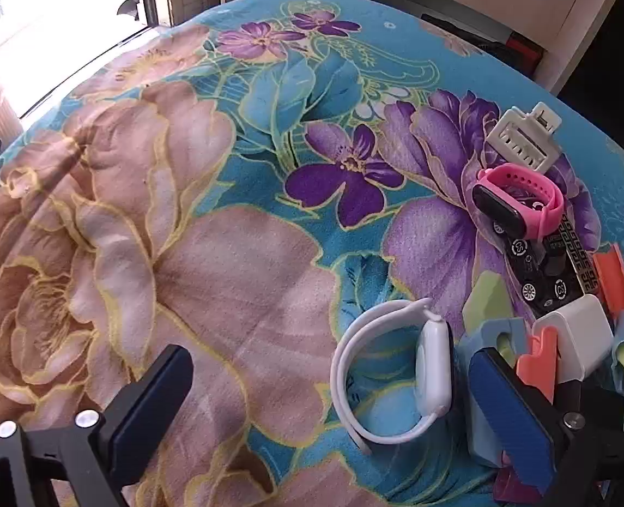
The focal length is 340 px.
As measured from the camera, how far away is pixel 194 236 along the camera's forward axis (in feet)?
0.509

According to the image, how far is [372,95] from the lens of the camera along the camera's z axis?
0.731 ft

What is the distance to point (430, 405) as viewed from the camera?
0.107 metres

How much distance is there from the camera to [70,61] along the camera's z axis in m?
1.020

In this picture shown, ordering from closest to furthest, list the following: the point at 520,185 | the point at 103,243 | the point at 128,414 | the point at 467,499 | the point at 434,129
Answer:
the point at 128,414
the point at 467,499
the point at 103,243
the point at 520,185
the point at 434,129

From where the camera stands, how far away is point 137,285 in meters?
0.142

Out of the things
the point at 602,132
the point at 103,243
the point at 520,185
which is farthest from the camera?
the point at 602,132

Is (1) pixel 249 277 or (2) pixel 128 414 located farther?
(1) pixel 249 277

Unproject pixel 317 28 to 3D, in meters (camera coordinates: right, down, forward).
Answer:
(0.003, -0.215, 0.268)

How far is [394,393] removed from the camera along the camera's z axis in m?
0.133

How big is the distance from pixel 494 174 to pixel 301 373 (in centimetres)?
16.2

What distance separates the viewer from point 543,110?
18.3 cm

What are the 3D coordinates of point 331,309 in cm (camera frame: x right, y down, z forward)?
(0.9, 2.5, 14.8)

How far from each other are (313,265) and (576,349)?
0.142 metres

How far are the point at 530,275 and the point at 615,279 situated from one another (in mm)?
78

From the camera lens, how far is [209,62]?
0.219 meters

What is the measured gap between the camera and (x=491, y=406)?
0.091 metres

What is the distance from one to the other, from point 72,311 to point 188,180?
0.302 feet

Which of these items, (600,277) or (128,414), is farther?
(600,277)

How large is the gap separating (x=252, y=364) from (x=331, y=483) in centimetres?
6.1

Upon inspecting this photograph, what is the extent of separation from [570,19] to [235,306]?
1.339 m

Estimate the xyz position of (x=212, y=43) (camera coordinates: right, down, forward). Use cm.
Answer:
(-8.7, -17.8, 23.5)

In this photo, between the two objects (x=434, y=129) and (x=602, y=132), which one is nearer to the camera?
(x=434, y=129)
